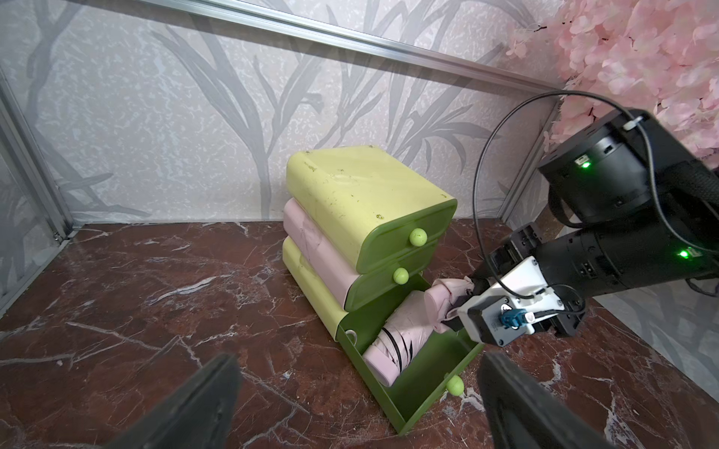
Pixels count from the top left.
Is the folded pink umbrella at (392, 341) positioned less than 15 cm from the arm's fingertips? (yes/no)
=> No
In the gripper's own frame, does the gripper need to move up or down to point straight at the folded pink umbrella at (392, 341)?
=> Down
